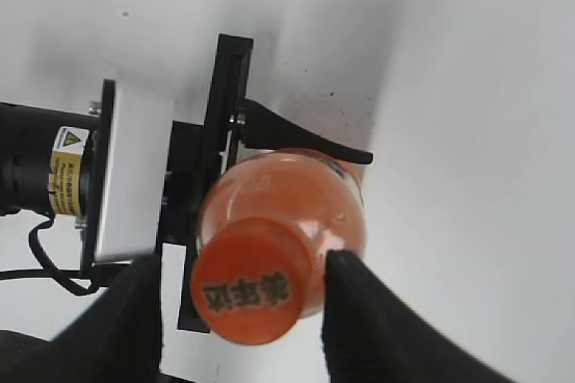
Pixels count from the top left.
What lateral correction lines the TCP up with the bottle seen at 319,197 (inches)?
0.9 in right.
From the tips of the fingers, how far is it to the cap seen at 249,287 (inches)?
0.1 in.
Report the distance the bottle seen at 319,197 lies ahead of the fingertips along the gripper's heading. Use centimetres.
3.8 cm.
